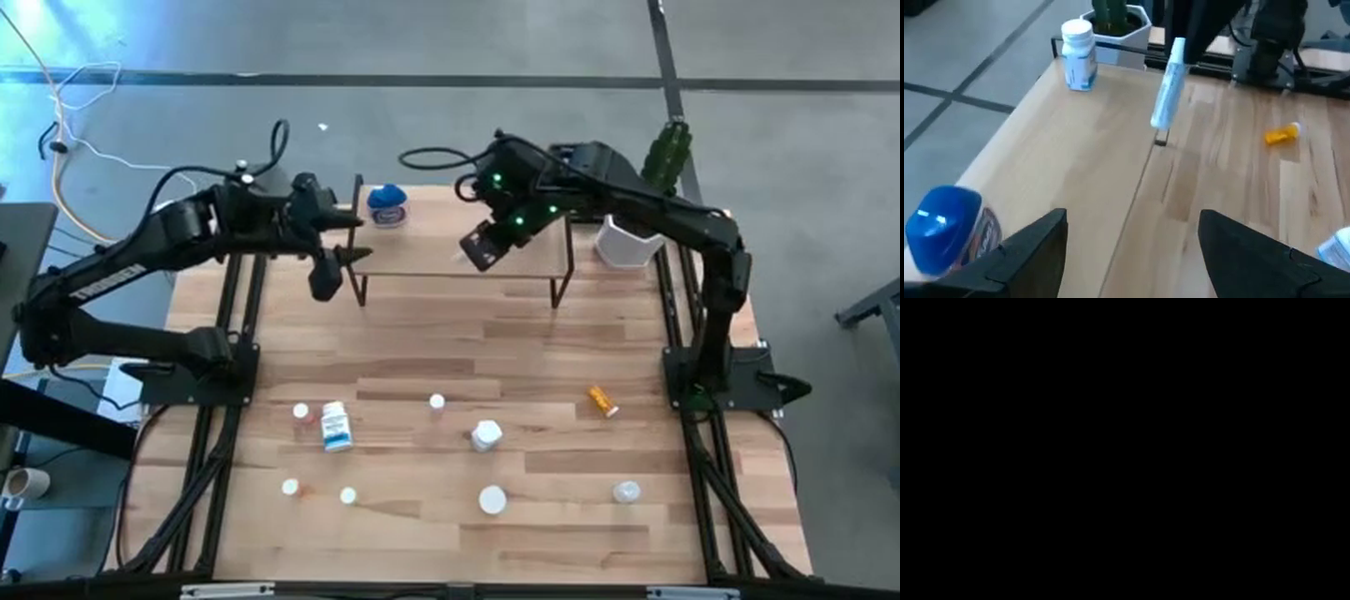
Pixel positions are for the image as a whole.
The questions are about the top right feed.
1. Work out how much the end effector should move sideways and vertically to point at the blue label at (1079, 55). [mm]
Left by 53 millimeters; up by 63 millimeters
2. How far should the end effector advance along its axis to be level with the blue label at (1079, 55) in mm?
321 millimeters
